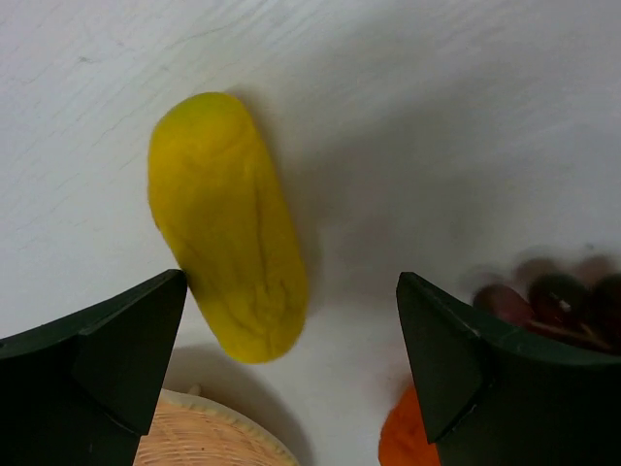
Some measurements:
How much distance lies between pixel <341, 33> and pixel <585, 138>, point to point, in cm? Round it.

About 9cm

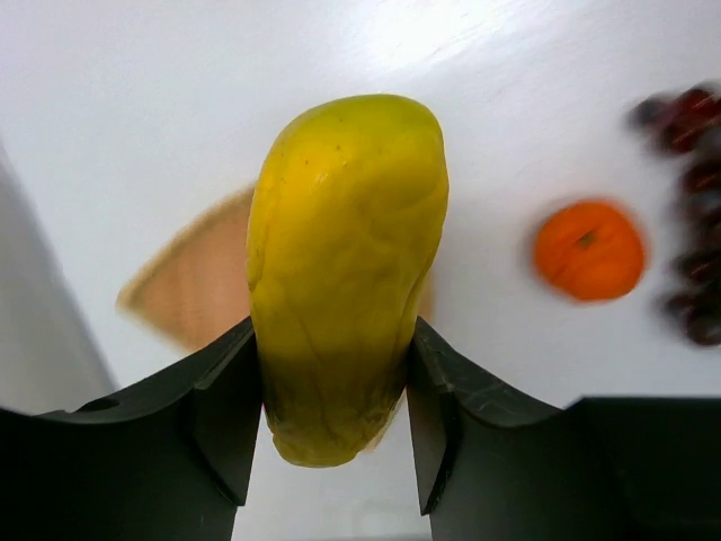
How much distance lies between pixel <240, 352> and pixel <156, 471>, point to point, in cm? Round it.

About 5cm

